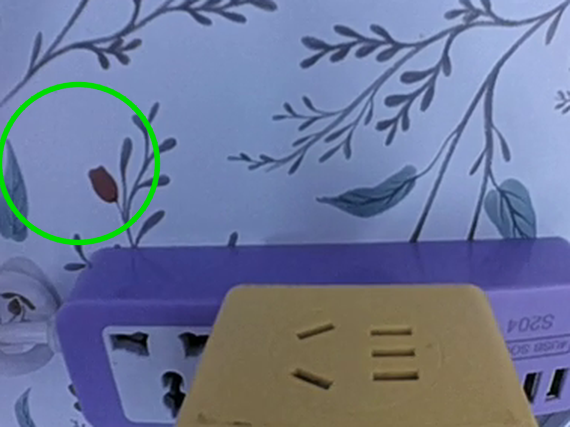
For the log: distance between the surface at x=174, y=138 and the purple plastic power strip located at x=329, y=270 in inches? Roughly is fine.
roughly 2 in

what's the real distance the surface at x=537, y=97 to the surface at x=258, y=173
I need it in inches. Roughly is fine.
roughly 3 in

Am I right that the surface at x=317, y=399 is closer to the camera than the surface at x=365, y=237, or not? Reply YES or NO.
YES

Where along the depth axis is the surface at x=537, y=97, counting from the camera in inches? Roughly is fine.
roughly 5 in

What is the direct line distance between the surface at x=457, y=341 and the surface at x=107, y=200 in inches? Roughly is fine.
roughly 4 in

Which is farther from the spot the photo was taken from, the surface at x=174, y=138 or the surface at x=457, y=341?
the surface at x=174, y=138

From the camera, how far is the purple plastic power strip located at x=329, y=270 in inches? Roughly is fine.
roughly 5 in

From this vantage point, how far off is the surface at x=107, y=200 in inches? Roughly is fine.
roughly 6 in

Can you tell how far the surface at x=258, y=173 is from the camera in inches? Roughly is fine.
roughly 6 in

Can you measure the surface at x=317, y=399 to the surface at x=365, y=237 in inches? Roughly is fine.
roughly 3 in

